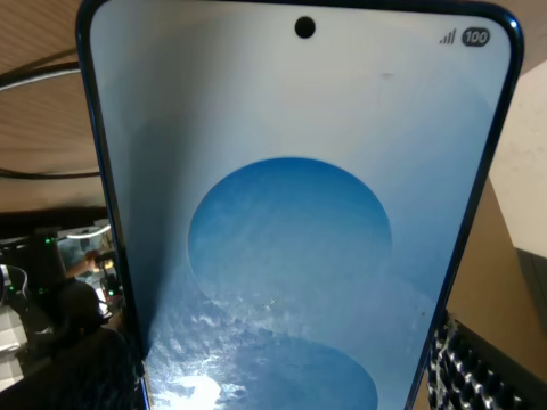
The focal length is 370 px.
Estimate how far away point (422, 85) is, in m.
0.065
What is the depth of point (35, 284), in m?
0.455
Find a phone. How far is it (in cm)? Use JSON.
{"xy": [299, 115], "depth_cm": 6.8}
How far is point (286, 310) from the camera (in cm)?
8.6
